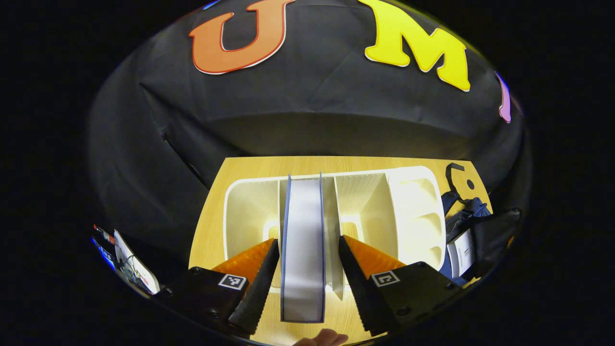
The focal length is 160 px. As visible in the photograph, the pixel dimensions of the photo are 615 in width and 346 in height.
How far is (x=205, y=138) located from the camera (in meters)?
0.443

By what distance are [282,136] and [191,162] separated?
1.459 ft

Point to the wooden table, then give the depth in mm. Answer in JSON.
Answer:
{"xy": [211, 230], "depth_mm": 335}

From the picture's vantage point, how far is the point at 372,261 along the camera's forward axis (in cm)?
8.7

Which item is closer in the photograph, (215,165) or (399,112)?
(399,112)

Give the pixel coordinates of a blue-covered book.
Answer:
(302, 268)

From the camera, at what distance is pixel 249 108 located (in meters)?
0.337

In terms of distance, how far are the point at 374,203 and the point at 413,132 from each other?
0.951ft

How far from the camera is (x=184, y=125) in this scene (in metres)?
0.377

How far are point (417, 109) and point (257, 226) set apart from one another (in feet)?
1.670

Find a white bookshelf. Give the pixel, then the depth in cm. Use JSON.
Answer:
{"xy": [365, 192], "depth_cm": 25.2}

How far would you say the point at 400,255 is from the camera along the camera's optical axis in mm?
156

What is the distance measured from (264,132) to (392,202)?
1.212ft

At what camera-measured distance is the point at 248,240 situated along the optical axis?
23.6 cm

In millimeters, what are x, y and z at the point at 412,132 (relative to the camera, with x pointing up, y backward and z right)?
(142, -354, 310)

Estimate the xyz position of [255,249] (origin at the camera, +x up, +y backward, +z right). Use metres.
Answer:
(-0.076, -0.117, -0.046)

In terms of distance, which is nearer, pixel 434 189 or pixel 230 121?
pixel 434 189

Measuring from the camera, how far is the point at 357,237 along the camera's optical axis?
0.312 m

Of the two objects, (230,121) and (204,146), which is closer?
(230,121)

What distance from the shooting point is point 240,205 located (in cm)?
22.5

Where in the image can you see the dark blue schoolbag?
(468, 226)
